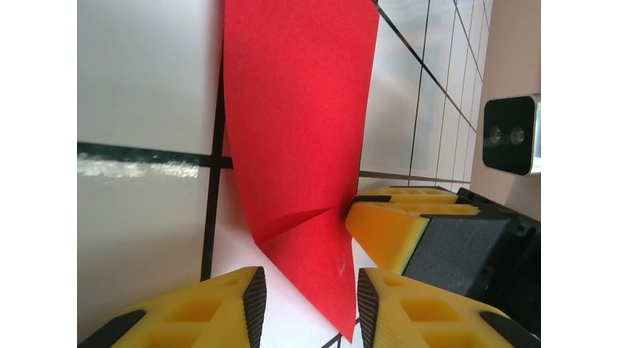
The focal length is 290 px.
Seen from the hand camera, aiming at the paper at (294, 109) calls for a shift up.
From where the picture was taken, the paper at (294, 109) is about 11.7 cm away.
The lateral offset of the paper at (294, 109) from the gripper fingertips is 0.7 cm left.
